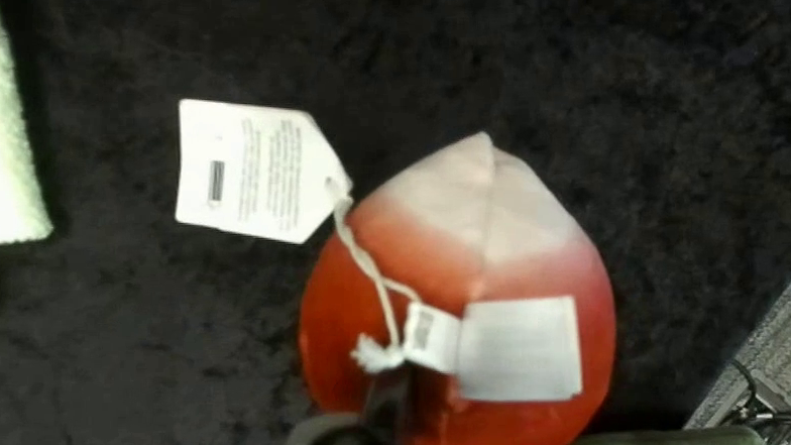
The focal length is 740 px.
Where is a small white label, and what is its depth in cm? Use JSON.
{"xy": [430, 340], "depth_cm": 14.3}
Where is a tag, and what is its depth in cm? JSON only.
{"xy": [259, 160], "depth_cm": 19.0}
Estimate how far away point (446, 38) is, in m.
0.205
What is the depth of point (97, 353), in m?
0.210
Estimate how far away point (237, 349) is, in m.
0.217
